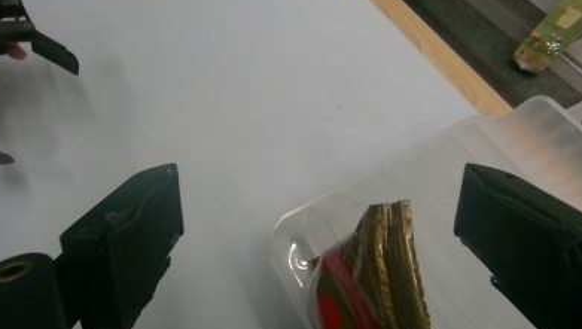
Q: Which one is farther, camera-wise: the surface at (329, 177) or the surface at (549, 91)?
A: the surface at (549, 91)
Q: What distance is the surface at (170, 143) from the camera at? [cm]
A: approximately 30.6 cm
Q: Less than 23 cm between the lens and the surface at (63, 8)?
A: no
Q: Which is nearer in depth, the surface at (424, 6) or the surface at (131, 73)?
A: the surface at (131, 73)
Q: Work out how far the surface at (411, 197) is from the camera's viewpoint. [cm]
A: approximately 29.6 cm
